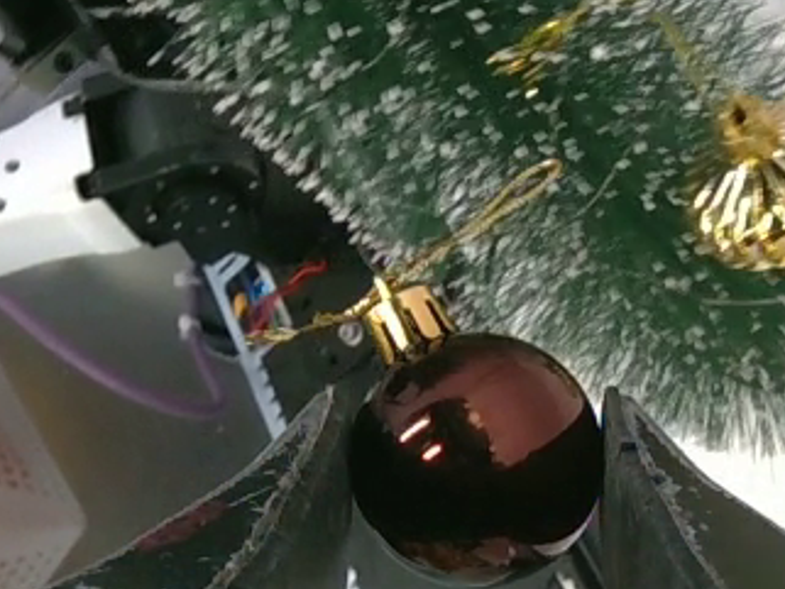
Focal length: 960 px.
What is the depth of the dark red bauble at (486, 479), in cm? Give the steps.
True size ≈ 3.3 cm
Edges: (422, 357), (533, 569)
Apparent size = sqrt((533 - 422)^2 + (569 - 357)^2) = 239 px
Distance from the camera = focal length * true size / apparent size = 960 * 3.3 / 239 = 13.3 cm
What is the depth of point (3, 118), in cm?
75.3
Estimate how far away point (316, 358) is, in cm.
54.2
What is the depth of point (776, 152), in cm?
18.7
